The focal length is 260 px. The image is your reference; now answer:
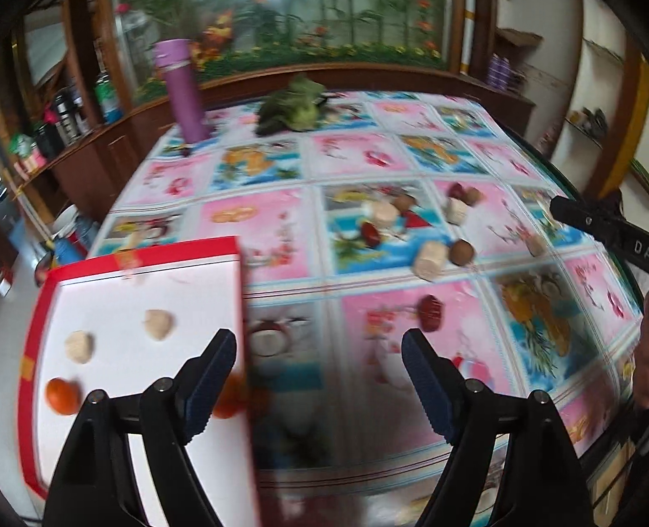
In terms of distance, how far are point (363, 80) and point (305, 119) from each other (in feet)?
3.15

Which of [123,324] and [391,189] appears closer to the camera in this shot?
[123,324]

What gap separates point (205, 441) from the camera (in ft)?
0.42

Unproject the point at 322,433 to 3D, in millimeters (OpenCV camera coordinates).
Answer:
(-1, 110, 141)

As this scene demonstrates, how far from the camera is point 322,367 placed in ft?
0.56

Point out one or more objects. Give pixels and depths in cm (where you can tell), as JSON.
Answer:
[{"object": "tabletop", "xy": [279, 207], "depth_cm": 27.5}, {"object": "purple cylinder", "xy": [182, 90], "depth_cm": 32.9}, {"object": "orange fruit", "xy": [62, 395]}, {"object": "red-rimmed tray", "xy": [39, 308]}, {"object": "pale chunk", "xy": [430, 260], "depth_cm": 19.7}]

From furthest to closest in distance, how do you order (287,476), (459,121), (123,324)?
(459,121) → (123,324) → (287,476)

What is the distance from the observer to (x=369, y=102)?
1.556 feet

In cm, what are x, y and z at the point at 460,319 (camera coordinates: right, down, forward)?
(11.2, 4.5, 18.8)

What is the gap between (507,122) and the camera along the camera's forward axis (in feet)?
3.57

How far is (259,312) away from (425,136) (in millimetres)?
402

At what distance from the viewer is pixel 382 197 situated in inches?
11.08

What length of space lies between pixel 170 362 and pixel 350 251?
0.18 metres

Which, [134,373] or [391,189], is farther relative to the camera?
[391,189]

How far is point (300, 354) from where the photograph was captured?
0.18 metres

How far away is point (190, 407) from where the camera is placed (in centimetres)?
6.2

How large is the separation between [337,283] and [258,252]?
0.264 feet

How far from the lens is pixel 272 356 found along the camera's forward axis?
0.576 ft
